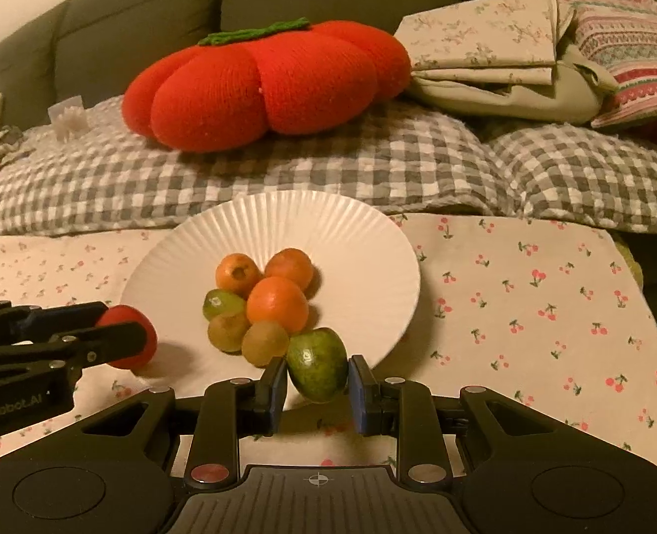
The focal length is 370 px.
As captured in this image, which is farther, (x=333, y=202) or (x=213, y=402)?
(x=333, y=202)

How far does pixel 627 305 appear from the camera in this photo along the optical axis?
22.1cm

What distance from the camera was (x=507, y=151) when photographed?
413 millimetres

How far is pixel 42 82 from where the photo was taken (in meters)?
0.790

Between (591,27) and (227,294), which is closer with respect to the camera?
(227,294)

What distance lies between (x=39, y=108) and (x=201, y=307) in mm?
1113

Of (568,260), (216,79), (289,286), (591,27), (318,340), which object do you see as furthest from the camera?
(591,27)

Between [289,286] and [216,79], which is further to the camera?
[216,79]

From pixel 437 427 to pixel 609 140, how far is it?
19.20 inches

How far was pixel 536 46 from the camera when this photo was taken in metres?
0.360

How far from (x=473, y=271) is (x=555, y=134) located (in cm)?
25.1

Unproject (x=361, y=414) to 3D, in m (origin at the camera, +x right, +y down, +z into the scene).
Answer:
(0.009, 0.039, 0.093)

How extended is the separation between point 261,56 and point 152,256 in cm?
22.2

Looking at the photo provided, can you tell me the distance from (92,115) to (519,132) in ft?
2.788

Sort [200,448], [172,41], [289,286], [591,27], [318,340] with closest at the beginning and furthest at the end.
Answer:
[200,448] → [318,340] → [289,286] → [591,27] → [172,41]

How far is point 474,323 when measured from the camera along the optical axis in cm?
24.7

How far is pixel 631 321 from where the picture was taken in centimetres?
21.1

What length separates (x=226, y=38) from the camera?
36.3 cm

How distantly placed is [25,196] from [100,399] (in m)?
0.387

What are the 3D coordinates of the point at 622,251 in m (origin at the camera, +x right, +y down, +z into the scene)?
(0.307, -0.019, 0.297)

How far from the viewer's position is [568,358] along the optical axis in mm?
210

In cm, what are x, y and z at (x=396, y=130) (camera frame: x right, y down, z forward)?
(7.7, -15.3, 39.2)

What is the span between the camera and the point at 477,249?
0.963ft
